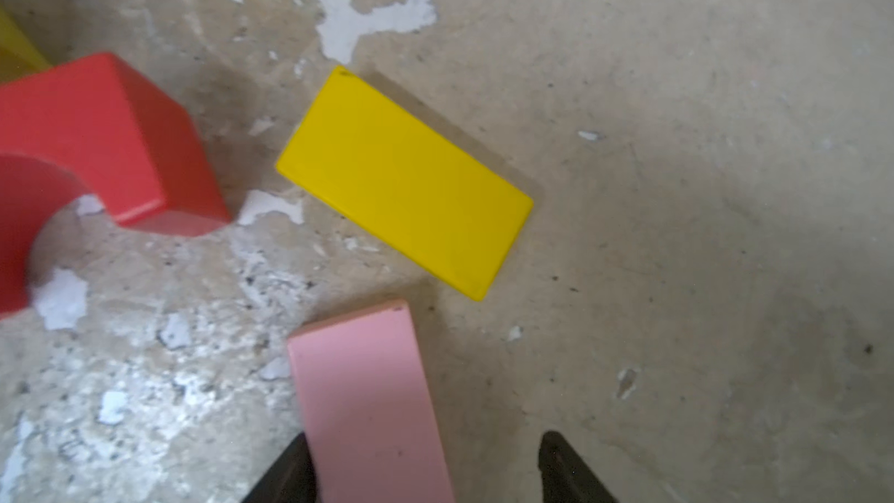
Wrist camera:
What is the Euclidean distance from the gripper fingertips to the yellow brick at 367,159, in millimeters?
71 mm.
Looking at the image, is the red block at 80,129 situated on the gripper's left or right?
Left, no doubt.
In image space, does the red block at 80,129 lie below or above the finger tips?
In the photo, the red block at 80,129 is above the finger tips.
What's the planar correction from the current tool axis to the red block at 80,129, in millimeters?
Go 60 mm to the left and 75 mm up.
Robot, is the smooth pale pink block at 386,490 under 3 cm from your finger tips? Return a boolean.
True
